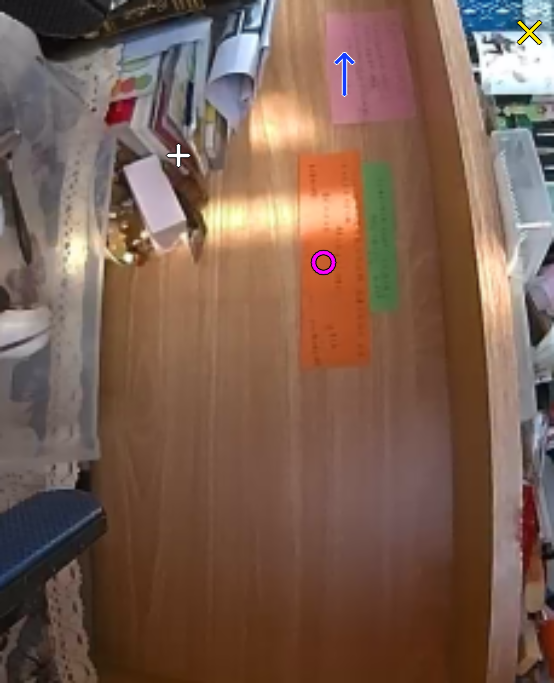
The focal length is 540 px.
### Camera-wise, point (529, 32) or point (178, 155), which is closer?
point (529, 32)

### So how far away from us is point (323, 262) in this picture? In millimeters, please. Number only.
488

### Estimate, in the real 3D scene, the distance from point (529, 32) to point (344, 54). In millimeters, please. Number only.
263

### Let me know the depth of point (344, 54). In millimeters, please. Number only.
510

